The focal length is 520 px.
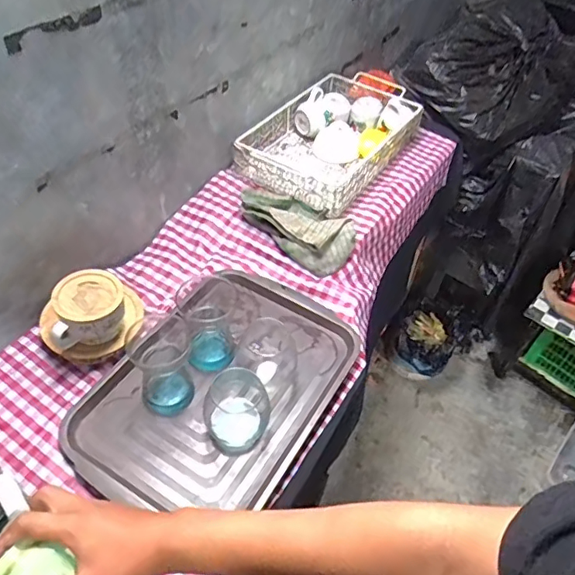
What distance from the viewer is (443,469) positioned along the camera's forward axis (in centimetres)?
152.7

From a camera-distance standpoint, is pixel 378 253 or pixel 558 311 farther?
pixel 558 311

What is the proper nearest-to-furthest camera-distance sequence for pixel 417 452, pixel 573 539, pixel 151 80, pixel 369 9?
pixel 573 539 → pixel 151 80 → pixel 369 9 → pixel 417 452

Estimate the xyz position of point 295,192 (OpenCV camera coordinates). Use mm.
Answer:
(17, -194, 1064)

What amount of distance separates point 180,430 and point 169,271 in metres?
0.330

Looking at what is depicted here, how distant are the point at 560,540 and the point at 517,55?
133.9cm

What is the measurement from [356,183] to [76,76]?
57.0 cm

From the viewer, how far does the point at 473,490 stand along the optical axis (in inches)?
59.26

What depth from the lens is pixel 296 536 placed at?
394 millimetres

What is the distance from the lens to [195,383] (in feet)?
2.727

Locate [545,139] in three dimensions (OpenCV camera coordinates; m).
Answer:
(0.642, -0.369, 1.295)

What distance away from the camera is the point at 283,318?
0.912 meters

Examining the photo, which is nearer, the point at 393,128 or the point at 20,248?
the point at 20,248

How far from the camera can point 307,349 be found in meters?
0.869

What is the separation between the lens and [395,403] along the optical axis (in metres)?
1.652

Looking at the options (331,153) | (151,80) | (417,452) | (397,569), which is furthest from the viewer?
(417,452)

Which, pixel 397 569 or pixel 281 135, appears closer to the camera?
pixel 397 569

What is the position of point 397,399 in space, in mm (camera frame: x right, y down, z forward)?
(353, 358, 1666)

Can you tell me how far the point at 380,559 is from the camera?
14.20 inches

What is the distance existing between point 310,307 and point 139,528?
53.9 centimetres

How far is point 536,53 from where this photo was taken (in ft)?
4.428

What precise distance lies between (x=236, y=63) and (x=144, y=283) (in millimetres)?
460

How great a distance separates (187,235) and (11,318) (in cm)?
35.2
